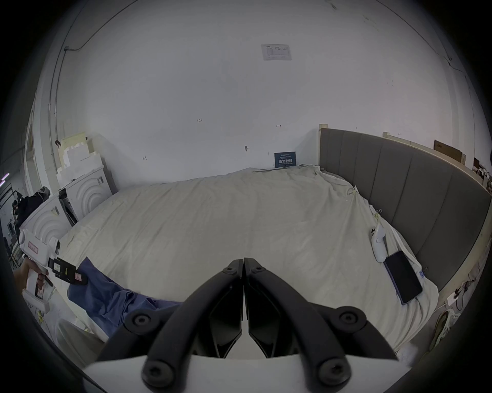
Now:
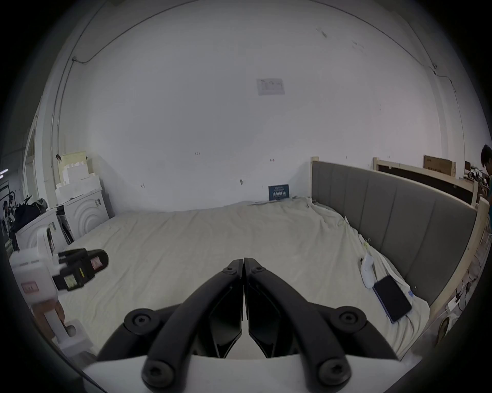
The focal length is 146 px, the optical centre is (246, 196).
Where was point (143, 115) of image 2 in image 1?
[142, 87]
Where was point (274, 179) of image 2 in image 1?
[280, 147]
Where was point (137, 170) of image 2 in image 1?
[138, 143]
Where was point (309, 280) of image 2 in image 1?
[317, 248]
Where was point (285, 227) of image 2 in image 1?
[292, 193]
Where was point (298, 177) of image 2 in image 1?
[306, 144]
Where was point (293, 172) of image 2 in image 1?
[300, 139]
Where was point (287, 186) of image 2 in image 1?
[293, 153]
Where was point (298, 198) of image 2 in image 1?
[306, 166]
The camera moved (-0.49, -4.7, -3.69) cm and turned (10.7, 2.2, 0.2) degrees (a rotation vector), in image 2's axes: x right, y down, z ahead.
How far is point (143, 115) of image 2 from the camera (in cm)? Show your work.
Same point in image 1: (142, 87)
Lens distortion: too large to triangulate
Depth by eye ≈ 101.9 cm
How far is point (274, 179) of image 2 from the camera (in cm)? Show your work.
Same point in image 1: (280, 147)
Lens distortion: small
Without the rotation = (280, 147) rotated by (-10.7, -2.2, -0.2) degrees = (273, 176)
Parallax in y = 176 - 179 = -3 px, too small to triangulate
Depth by eye ≈ 121.5 cm
